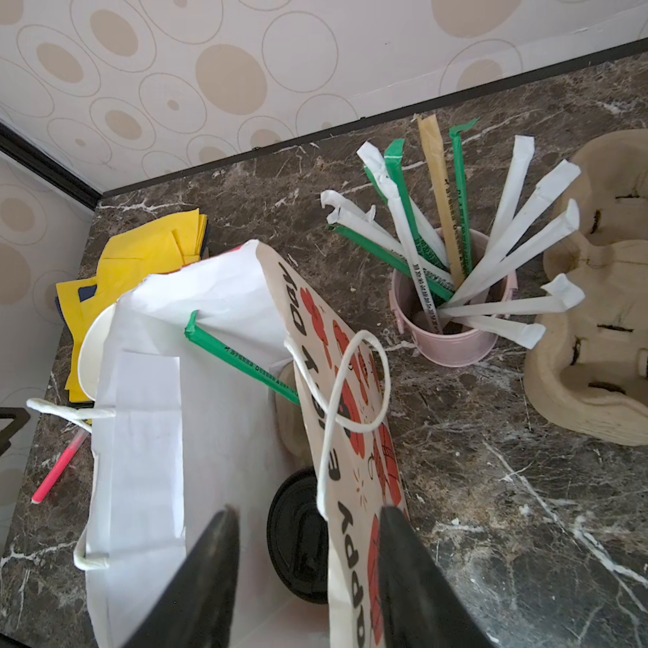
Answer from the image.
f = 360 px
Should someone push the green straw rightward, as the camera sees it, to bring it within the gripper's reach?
yes
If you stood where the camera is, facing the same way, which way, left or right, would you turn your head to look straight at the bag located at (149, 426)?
left
